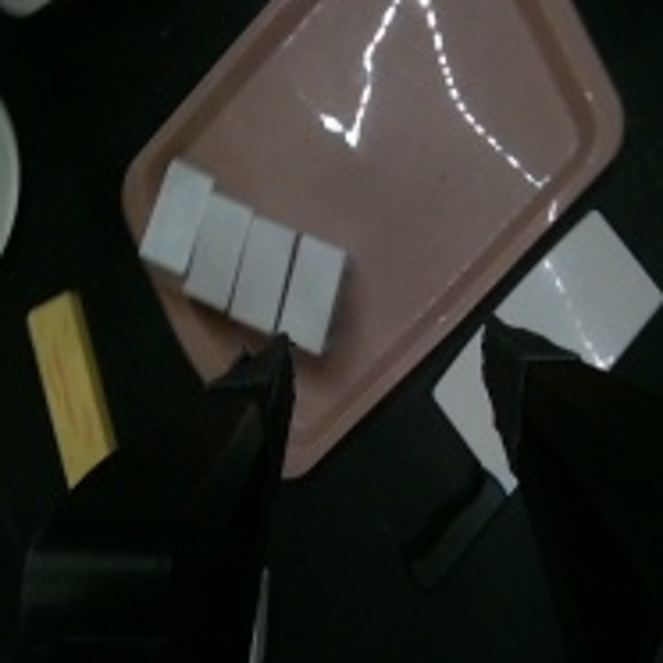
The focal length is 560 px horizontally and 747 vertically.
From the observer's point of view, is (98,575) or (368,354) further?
(368,354)

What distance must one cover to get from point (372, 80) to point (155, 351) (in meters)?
0.16

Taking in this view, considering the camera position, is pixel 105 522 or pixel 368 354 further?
pixel 368 354

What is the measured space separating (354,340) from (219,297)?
7.0 centimetres

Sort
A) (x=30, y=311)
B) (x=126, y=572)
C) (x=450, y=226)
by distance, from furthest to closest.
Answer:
(x=30, y=311) → (x=450, y=226) → (x=126, y=572)

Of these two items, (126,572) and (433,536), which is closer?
(126,572)

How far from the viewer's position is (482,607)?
27.7 centimetres

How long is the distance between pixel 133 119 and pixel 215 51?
0.05 metres

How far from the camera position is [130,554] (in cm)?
7.4

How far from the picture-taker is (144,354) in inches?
12.15

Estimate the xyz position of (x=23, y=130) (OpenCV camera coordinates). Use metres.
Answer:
(-0.177, -0.087, 0.323)

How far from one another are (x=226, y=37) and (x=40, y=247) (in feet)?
0.45

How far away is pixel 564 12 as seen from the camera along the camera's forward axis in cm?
25.7

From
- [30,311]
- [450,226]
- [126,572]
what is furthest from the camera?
[30,311]

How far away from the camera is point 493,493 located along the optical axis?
0.889ft

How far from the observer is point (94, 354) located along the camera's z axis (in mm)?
314

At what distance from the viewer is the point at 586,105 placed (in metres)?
0.26

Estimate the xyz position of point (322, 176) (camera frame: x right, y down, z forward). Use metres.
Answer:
(-0.004, -0.060, 0.288)

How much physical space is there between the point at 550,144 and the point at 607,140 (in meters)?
0.03

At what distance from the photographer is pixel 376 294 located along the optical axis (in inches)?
11.18

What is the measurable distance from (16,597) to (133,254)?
6.25 inches

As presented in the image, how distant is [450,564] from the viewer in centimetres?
27.4

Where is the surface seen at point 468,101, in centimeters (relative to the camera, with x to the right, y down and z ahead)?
(6.9, -8.7, 27.4)
